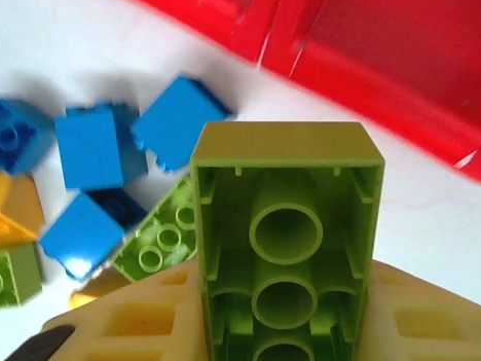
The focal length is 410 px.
**If you swept your eyes up from the bottom edge of the picture, which of the blue brick at [101, 156] or the blue lego at [94, 223] would you come to first?**
the blue lego

**Measuring sideways from the blue brick at [101, 156], which edge of the frame, left or right, could a ruler reach in the shortest distance?**
left

**The lime green brick at [162, 242] would fall on which page of a book spread, left or right, if the image is printed as-is?**
left

